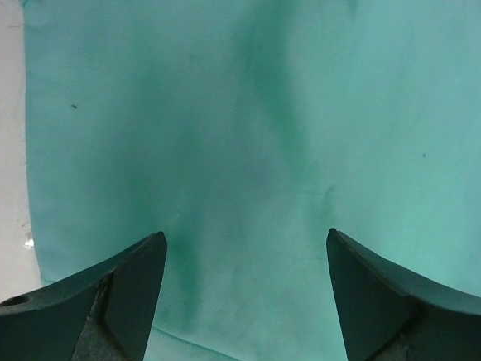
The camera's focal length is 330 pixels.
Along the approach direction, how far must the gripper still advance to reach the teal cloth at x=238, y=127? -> 5.9 centimetres
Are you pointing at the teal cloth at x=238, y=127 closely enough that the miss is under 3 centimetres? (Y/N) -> Y
